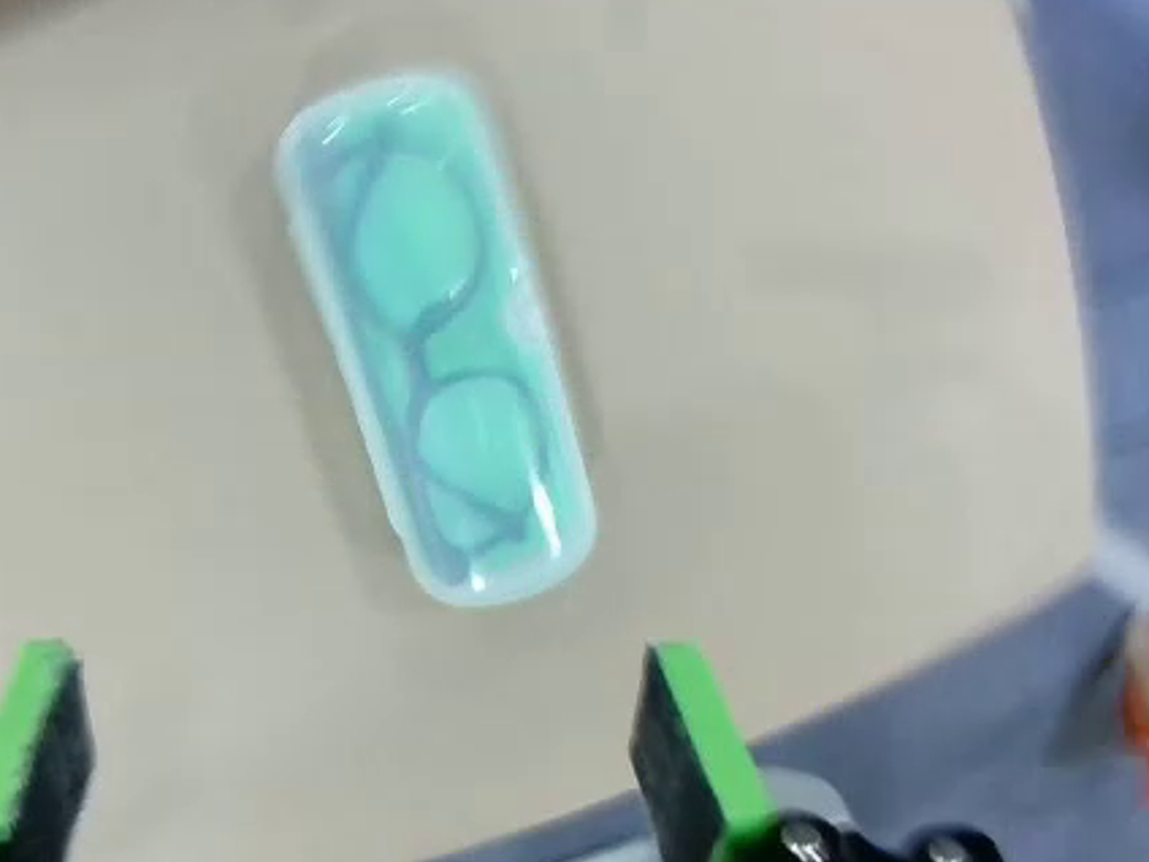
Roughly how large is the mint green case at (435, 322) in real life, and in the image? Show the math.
Real span ≈ 16.4 cm
Endpoints: (364, 86), (518, 597)
Span in pixels = √((518 - 364)² + (597 - 86)²) = 534 px
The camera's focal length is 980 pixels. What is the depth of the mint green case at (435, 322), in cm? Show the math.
Depth = focal length · real span / span in pixels = 980 · 16.4 / 534 = 30.1 cm
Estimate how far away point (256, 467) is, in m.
0.31
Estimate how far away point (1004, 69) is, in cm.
30.2
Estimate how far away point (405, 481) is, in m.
0.29
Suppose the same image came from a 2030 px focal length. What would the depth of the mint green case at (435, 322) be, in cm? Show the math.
Depth = focal length · real span / span in pixels = 2030 · 16.4 / 534 = 62.3 cm
